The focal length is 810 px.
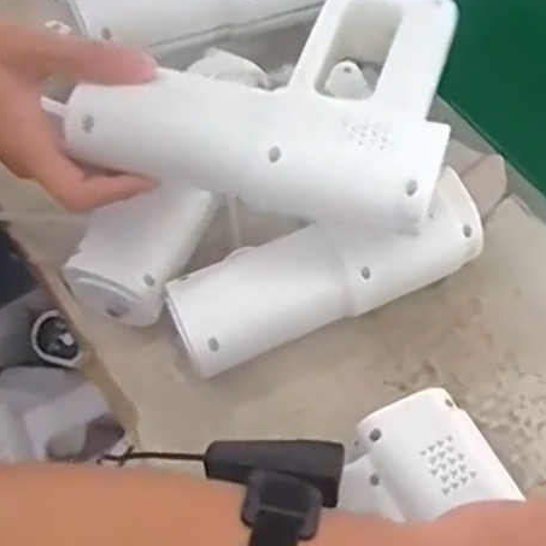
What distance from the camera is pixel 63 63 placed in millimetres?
473

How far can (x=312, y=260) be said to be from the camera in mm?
522

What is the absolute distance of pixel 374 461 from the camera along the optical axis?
460 millimetres

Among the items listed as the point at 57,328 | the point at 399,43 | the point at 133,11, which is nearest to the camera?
the point at 399,43

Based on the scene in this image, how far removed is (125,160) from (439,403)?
23.0cm

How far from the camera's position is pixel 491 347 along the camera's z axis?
551 mm

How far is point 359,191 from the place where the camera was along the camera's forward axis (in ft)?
1.467

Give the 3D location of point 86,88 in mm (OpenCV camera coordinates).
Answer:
(-103, -103, 470)

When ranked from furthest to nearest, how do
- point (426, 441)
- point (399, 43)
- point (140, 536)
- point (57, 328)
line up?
1. point (57, 328)
2. point (399, 43)
3. point (426, 441)
4. point (140, 536)

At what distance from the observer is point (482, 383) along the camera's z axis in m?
0.535

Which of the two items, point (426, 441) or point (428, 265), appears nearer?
point (426, 441)

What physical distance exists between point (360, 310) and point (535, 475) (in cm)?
15.4

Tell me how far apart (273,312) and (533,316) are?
7.44 inches

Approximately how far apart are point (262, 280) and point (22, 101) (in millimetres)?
173

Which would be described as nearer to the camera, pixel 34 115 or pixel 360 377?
pixel 34 115

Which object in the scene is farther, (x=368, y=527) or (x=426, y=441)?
(x=426, y=441)

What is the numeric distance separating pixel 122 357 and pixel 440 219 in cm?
23.5

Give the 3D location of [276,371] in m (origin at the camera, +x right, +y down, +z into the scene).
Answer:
(0.003, 0.065, 0.541)

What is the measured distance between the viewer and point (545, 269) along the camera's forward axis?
22.76 inches

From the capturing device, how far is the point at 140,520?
36.8cm

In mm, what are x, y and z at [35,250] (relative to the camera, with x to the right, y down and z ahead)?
(-168, -17, 609)

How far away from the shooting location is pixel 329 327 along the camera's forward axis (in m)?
0.559

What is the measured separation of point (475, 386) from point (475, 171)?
0.178 meters
